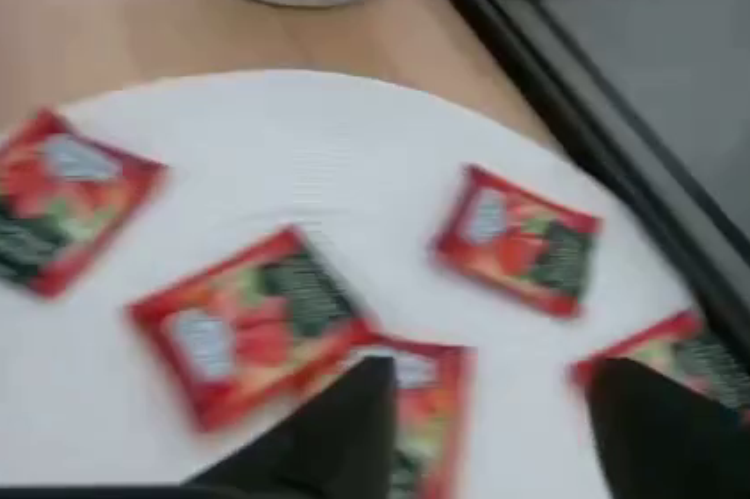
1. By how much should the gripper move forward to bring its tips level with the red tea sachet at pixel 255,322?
About 11.1 cm.
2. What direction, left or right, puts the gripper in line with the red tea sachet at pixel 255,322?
left
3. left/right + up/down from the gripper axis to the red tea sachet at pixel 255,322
8.4 cm left; 4.4 cm down.
